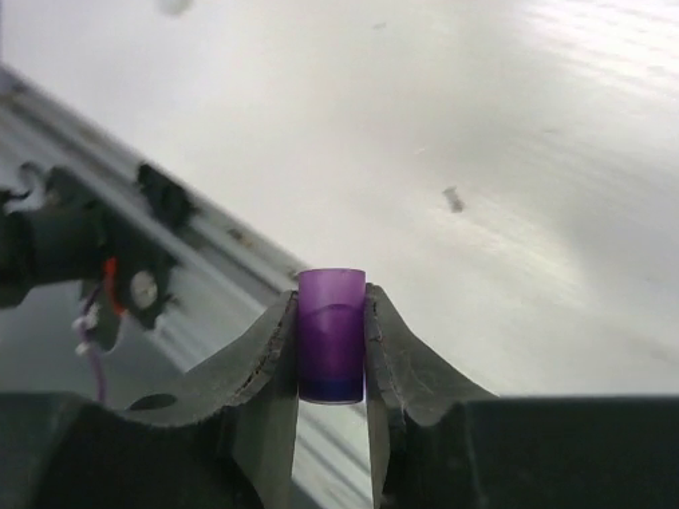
Tell me the distance from the viewpoint to the point at column 117, row 130. I need it in inches.
roughly 17.1 inches
Is the distance from the camera to the point at column 276, row 294 greater than the distance to the point at column 77, row 2? (yes/no)
no
Estimate depth: the point at column 376, row 323. I need it in inches.
roughly 4.3 inches
Between the point at column 642, row 303 and the point at column 156, row 38, which is further from where the shot was taken?
the point at column 156, row 38
If I'm looking through this camera, how far away is the point at column 628, row 62? I need it in inches.
roughly 7.2 inches
In three-dimensional space, how far apart are the point at column 376, row 323 and the point at column 156, row 38? I need it in inches.
roughly 13.9 inches
